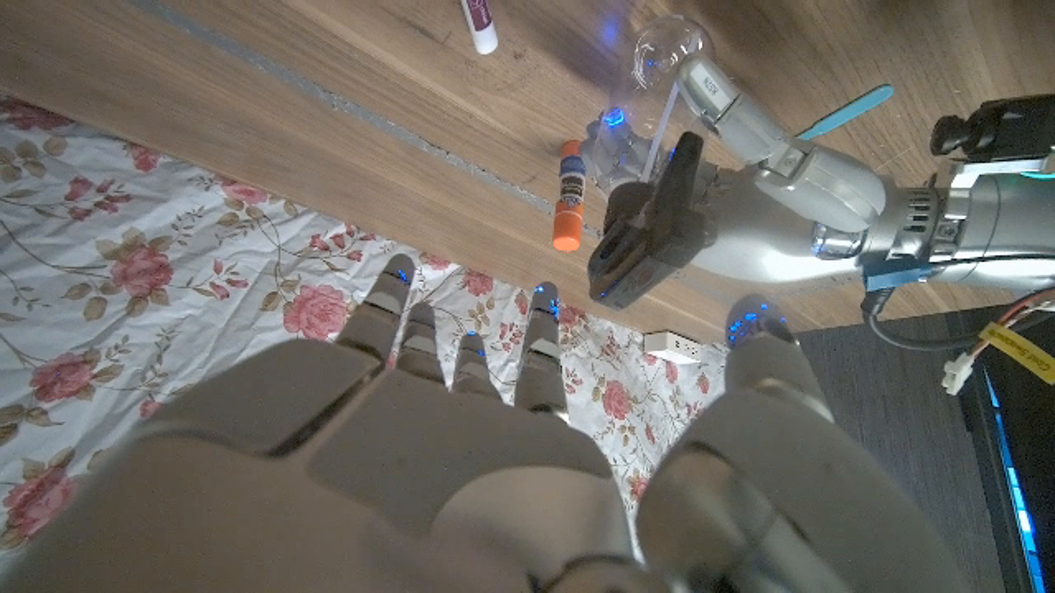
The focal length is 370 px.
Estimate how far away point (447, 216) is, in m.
0.54
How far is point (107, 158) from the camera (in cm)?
45.7
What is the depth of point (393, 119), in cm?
37.4
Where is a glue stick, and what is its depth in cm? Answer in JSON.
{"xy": [572, 167], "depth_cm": 36.3}
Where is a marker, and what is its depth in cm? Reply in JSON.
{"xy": [485, 25], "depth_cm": 26.0}
